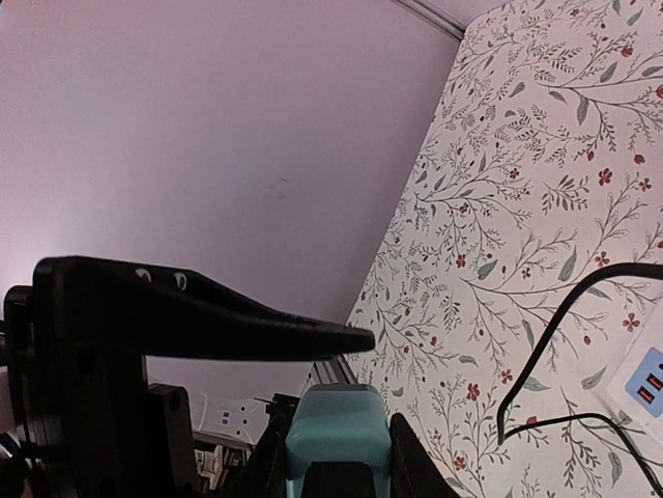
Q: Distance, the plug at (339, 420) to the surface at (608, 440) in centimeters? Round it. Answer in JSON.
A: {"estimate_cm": 24}
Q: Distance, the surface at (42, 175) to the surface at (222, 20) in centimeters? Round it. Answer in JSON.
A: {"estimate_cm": 44}
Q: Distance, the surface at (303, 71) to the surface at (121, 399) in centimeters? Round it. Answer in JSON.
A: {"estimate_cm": 62}
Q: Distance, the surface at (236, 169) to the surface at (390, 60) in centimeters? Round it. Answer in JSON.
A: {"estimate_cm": 36}
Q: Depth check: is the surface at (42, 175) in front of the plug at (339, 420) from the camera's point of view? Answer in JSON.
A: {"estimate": false}
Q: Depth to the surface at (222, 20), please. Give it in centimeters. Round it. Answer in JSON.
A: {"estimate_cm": 52}
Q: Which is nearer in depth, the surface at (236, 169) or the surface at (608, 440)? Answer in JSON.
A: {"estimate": "surface at (608, 440)"}
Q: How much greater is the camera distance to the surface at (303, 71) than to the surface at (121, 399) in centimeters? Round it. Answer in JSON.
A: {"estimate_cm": 50}
